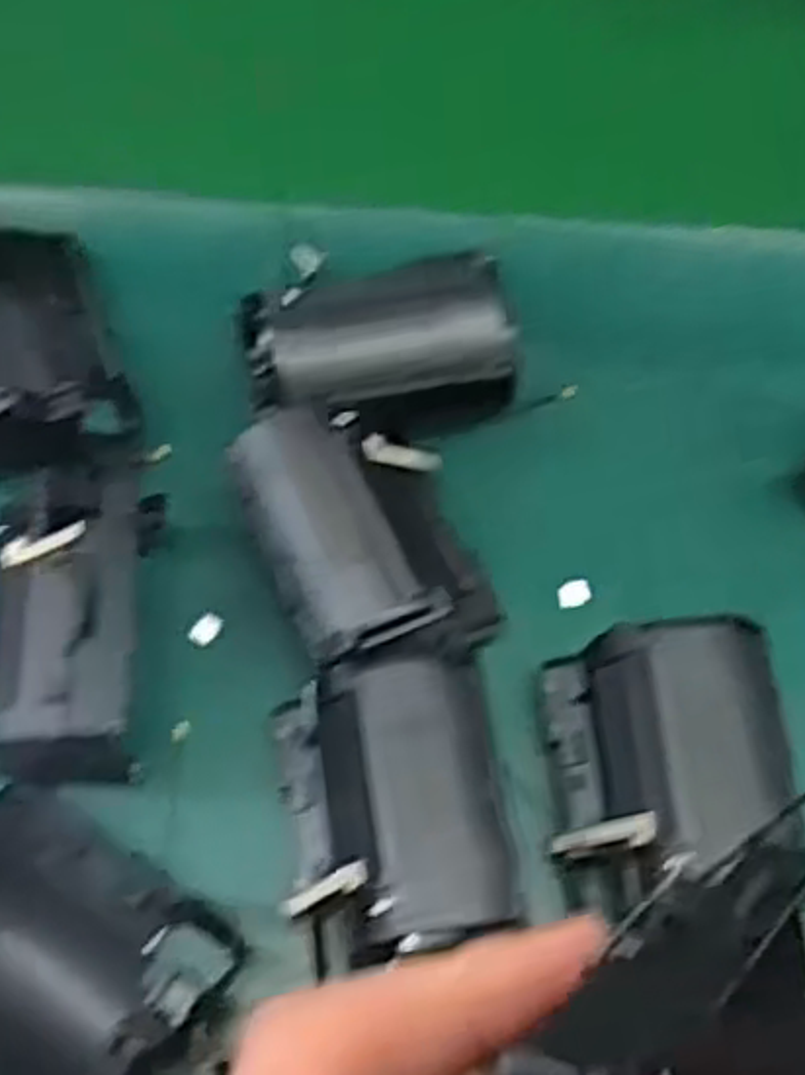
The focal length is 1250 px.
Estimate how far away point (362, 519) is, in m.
0.291
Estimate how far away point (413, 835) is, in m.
0.263
